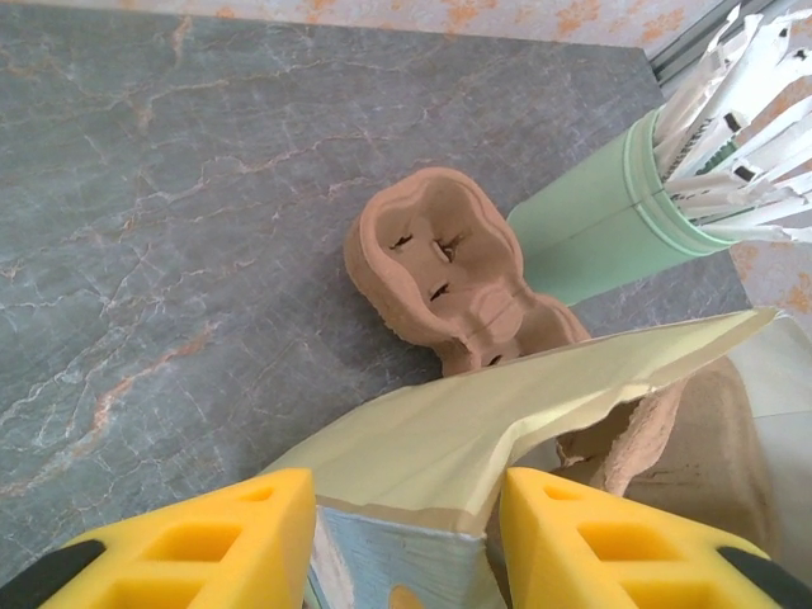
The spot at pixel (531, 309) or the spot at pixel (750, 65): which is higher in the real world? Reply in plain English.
It's the spot at pixel (750, 65).
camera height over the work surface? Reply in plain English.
It's 33.6cm up.
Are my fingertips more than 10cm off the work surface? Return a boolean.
True.
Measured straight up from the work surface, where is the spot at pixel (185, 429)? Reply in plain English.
Its height is 0.0cm.
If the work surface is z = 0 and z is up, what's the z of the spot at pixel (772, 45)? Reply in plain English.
Its height is 20.8cm.
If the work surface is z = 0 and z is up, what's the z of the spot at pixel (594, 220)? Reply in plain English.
Its height is 10.1cm.
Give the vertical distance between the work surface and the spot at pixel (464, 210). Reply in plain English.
It's 6.9cm up.
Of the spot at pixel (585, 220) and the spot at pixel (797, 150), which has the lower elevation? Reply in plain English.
It's the spot at pixel (585, 220).
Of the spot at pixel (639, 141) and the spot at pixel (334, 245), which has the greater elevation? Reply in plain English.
The spot at pixel (639, 141) is higher.
